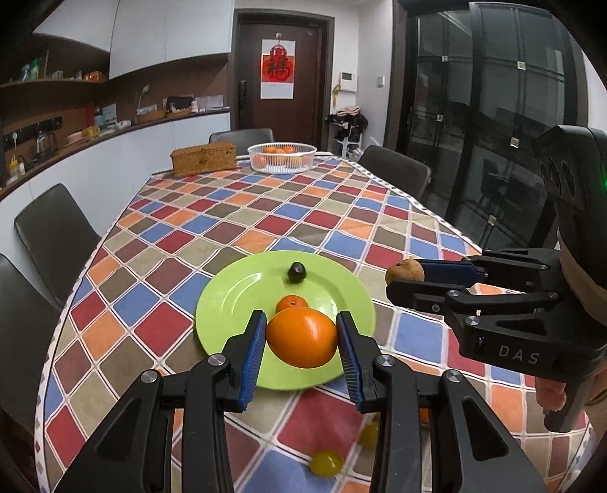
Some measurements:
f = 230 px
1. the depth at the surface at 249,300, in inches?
11.8 inches
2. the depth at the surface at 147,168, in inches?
58.6 inches
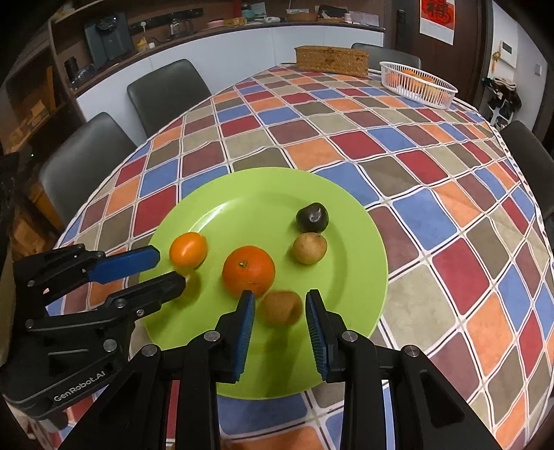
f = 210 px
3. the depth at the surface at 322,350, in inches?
3.1 inches
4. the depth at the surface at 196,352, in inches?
2.6 inches
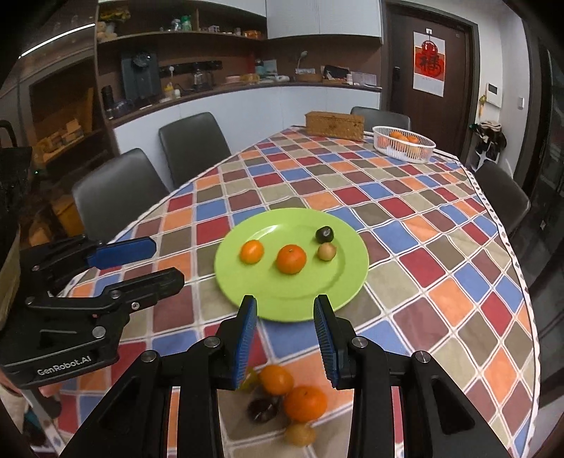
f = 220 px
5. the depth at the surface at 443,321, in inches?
8.7 inches
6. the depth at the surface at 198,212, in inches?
17.2 inches
